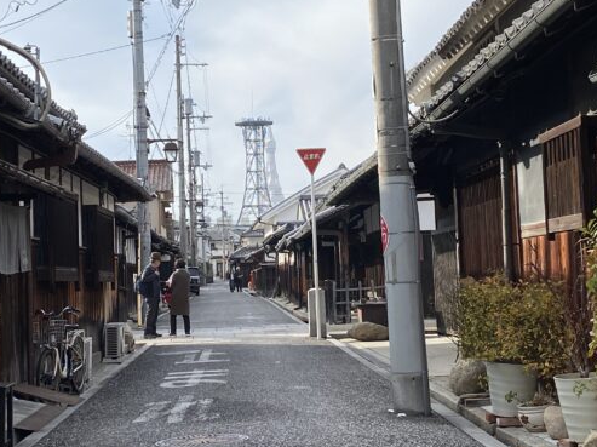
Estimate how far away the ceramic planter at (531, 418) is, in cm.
941.4
